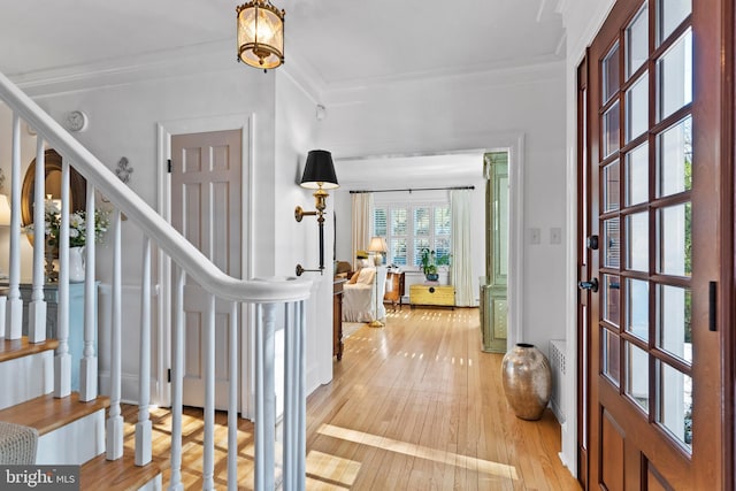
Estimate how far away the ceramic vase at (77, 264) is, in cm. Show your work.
Opposite edges: (77, 246), (77, 282)
True size ≈ 24.6 cm
Size in pixels = 282 − 246 = 36 px
Focal length ≈ 390 px
Distance from the camera = focal length × true size ÷ size in pixels = 390 × 24.6 ÷ 36 = 266.5 cm
